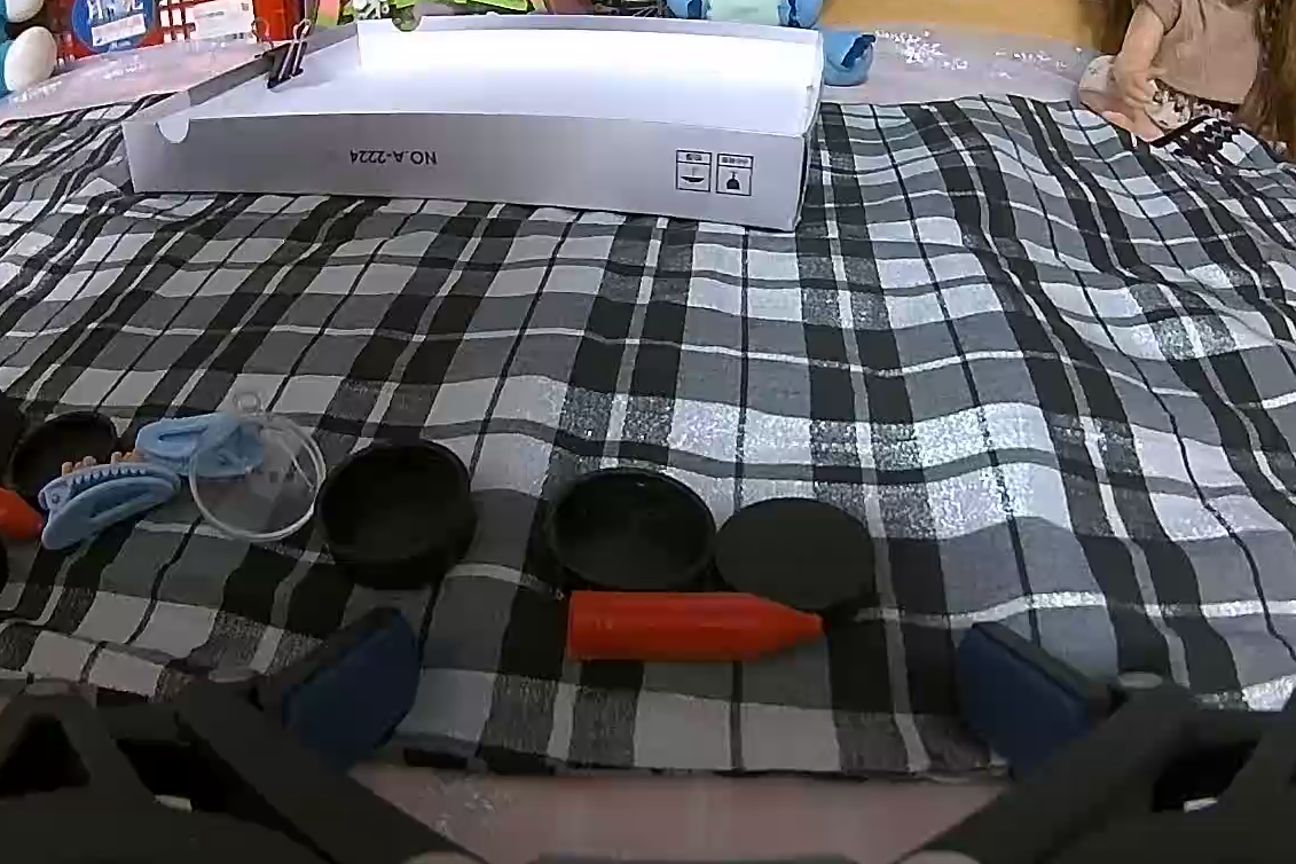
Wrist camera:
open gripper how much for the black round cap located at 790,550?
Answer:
~3.1 centimetres
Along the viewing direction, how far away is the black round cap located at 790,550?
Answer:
~16.7 centimetres
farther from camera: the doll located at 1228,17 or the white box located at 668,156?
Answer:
the doll
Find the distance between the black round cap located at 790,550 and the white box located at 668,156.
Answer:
~16.4 centimetres
